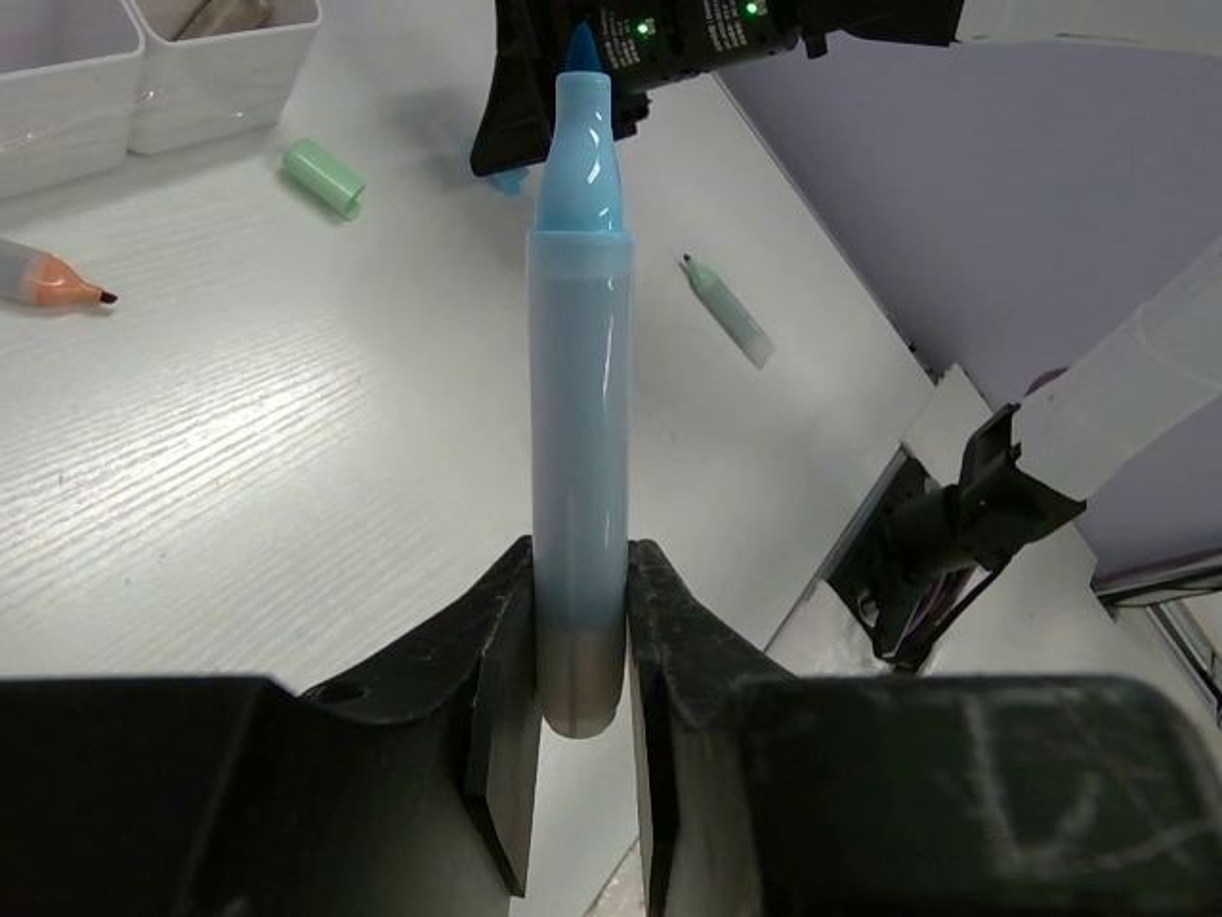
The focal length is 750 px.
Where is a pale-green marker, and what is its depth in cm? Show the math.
Location: (711, 287)
Edges: (683, 258), (768, 358)
Apparent span = sqrt((768 - 683)**2 + (358 - 258)**2) = 131 px
Physical span ~ 10.4 cm
Distance = focal length * physical span / apparent span = 750 * 10.4 / 131 = 59.5 cm
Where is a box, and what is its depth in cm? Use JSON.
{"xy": [226, 85], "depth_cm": 35.3}
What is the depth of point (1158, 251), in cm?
65.4
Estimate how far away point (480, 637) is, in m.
0.092
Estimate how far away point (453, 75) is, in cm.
51.3
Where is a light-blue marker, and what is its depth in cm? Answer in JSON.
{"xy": [579, 249], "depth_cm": 9.6}
